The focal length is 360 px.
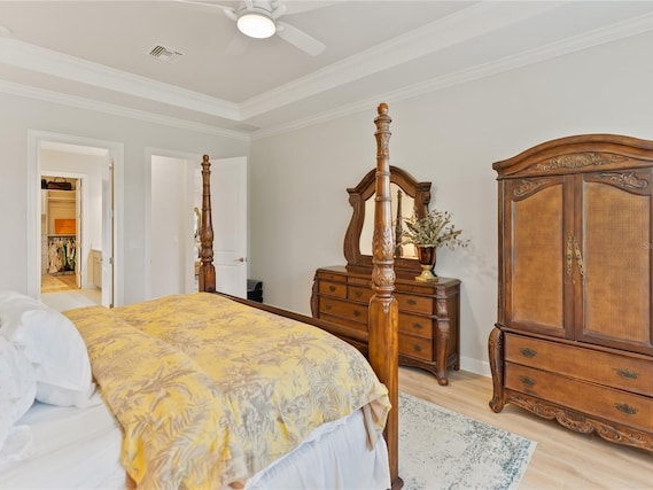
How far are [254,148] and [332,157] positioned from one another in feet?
5.04

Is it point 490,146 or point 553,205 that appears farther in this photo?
point 490,146

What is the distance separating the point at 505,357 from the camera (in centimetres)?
257

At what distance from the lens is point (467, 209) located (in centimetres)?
327

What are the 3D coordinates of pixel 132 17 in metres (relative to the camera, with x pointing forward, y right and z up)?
(2.60, -1.41, 1.65)

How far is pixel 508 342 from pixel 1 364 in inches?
106

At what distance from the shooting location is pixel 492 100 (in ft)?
10.3

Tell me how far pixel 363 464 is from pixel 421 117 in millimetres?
3038

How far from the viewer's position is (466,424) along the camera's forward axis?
2431 mm

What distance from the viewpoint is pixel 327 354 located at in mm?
1527

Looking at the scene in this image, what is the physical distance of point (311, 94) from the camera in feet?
12.3

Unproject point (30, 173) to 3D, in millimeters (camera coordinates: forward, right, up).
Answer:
(3470, -2886, 693)

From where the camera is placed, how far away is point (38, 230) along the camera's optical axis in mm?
3522

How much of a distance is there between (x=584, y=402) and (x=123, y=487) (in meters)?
2.47

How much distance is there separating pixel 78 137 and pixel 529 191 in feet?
13.8

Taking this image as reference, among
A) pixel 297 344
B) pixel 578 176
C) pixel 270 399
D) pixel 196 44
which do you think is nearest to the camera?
pixel 270 399

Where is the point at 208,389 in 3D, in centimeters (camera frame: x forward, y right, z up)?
(113, -37, -45)

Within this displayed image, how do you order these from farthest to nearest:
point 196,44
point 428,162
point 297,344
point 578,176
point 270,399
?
1. point 428,162
2. point 196,44
3. point 578,176
4. point 297,344
5. point 270,399

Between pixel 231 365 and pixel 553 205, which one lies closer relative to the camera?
pixel 231 365

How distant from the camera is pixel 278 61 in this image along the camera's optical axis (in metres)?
3.31

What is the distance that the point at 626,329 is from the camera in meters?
2.11

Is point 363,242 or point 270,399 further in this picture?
point 363,242

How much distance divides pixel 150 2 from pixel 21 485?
109 inches
